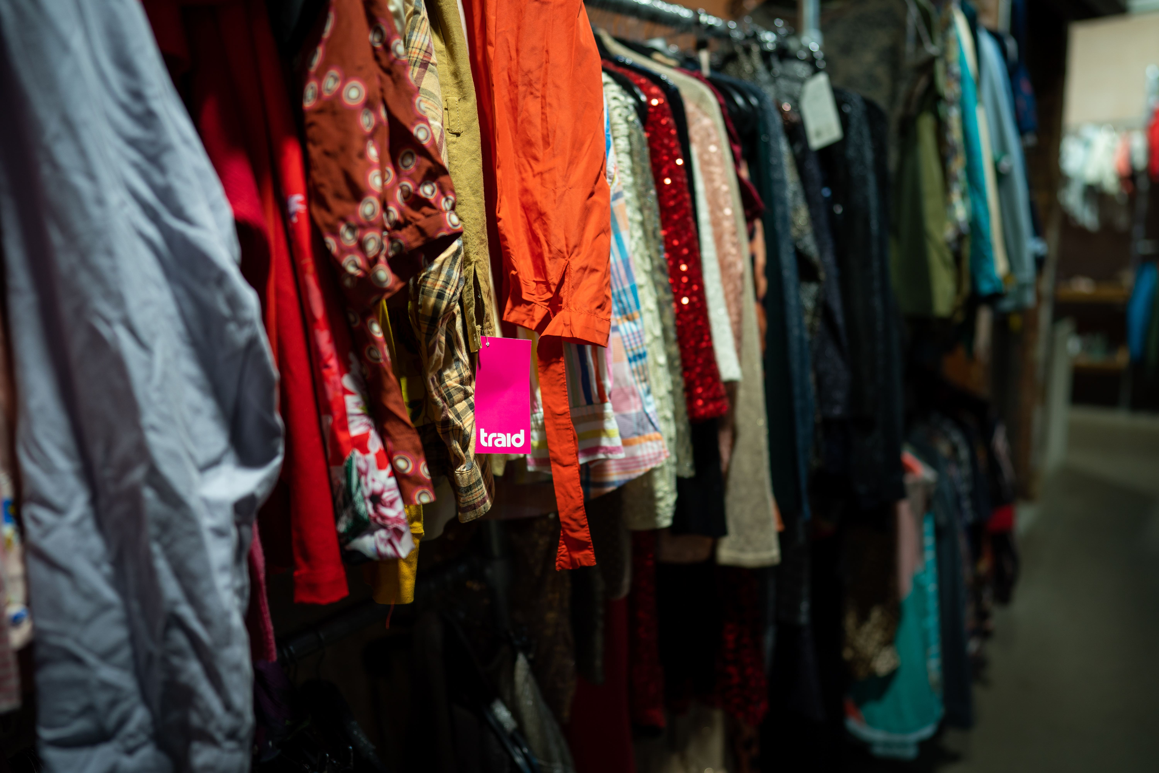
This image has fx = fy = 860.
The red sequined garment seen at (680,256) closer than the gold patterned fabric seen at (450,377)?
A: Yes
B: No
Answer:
B
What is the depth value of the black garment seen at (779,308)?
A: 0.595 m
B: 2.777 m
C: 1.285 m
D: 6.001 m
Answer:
C
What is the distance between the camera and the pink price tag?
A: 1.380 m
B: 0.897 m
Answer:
B
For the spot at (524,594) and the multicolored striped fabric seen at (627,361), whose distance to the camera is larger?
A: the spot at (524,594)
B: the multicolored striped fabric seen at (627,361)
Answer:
A
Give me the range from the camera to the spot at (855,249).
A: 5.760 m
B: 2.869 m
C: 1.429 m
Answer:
C
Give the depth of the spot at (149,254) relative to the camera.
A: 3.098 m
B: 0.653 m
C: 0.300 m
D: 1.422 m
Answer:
B
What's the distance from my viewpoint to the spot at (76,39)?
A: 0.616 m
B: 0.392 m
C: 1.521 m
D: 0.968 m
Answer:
A
